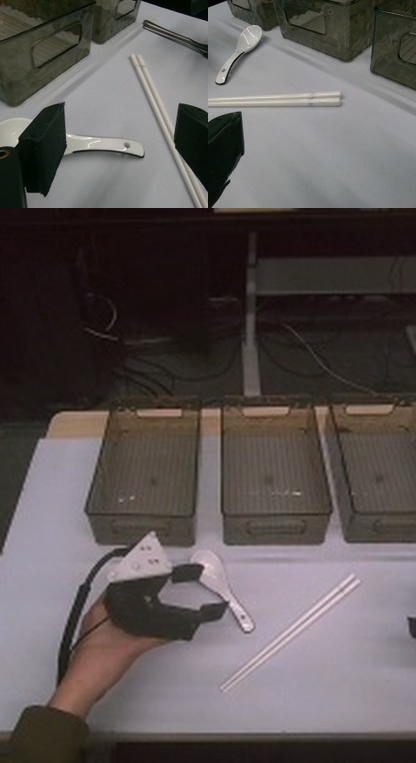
* **lens-to-spoon at pixel column 240, row 48 distance:** 0.317 meters
* **the chopsticks at pixel column 247, row 100 depth value:** 0.231 meters
* **the spot at pixel column 382, row 91 distance from lens:** 0.209 meters
